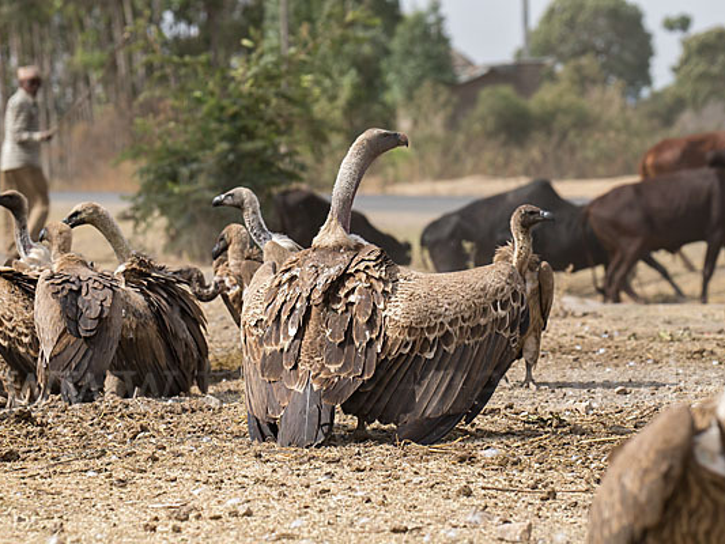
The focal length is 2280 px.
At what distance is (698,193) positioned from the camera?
28334 millimetres

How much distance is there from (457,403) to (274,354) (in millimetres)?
900

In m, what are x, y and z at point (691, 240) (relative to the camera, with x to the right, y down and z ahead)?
(4.15, -0.40, 28.71)

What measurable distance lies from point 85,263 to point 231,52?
57817 millimetres

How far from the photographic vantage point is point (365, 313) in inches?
410

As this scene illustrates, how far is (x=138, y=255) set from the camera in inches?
580

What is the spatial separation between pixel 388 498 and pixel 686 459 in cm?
275

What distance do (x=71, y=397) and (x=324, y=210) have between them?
47.7 ft

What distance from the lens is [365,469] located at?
9.57m

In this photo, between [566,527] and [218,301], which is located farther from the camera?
[218,301]

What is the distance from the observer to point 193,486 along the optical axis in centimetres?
915

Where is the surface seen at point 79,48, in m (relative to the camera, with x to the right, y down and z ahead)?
(-9.24, -7.31, 74.42)

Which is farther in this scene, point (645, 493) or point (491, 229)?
point (491, 229)

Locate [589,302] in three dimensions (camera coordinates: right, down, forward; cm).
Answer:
(249, 34, 2499)

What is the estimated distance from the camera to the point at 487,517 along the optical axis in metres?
8.14

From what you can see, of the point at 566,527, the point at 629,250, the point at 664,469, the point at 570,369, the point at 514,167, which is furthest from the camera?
the point at 514,167

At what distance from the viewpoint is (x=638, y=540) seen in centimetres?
629

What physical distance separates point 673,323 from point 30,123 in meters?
7.22

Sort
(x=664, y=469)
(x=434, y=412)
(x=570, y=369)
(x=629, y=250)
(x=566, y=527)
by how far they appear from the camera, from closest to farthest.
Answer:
(x=664, y=469), (x=566, y=527), (x=434, y=412), (x=570, y=369), (x=629, y=250)

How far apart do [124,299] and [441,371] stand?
351 cm

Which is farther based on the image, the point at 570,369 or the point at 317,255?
the point at 570,369

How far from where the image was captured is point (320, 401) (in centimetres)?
1017

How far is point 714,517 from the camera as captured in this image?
20.6 feet
